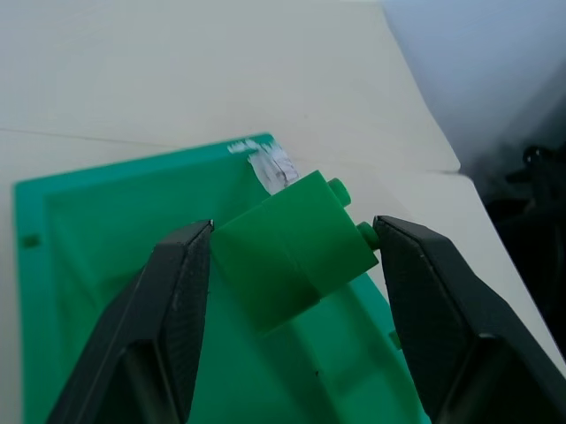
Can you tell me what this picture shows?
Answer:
Two black gripper fingers hold a green block with round studs above a green tray on a pale table.
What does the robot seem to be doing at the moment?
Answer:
Picking up or placing a toy block
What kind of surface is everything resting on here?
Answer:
A pale, light-coloured tabletop
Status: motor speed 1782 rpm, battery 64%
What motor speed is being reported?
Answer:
1782 rpm
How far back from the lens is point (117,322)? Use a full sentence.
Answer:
The distance from the camera to point (117,322) is 6 cm.
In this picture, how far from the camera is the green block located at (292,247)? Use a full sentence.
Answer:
Relative to the camera, the green block located at (292,247) sits at a depth of 10 cm.
